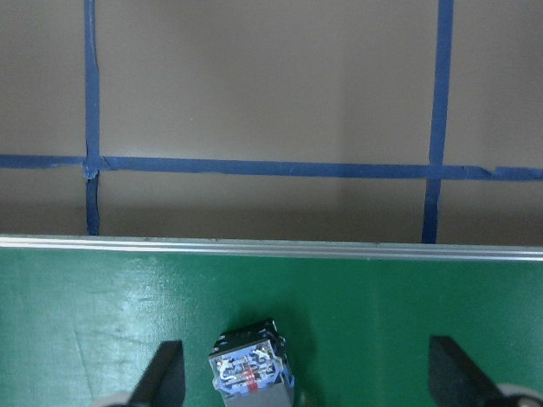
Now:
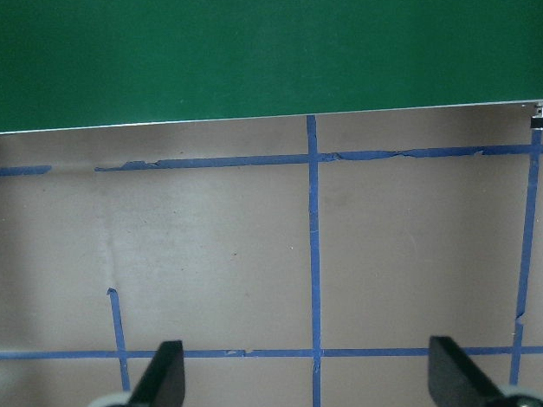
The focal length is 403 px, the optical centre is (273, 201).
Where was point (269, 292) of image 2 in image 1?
out of view
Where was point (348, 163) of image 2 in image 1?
out of view
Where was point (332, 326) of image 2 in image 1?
out of view
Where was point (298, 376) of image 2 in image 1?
out of view
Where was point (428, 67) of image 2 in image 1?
out of view
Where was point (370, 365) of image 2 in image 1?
out of view
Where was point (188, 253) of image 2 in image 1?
out of view
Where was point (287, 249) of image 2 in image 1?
out of view
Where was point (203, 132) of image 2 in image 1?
out of view
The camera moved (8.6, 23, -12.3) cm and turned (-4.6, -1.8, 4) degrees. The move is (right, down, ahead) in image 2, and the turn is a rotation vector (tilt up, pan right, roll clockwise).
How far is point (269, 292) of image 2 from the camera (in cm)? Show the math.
Same point in image 1: out of view, so can't triangulate
Depth: about 48.3 cm
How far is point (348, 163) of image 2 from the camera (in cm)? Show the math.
Same point in image 1: out of view, so can't triangulate
Depth: about 44.6 cm
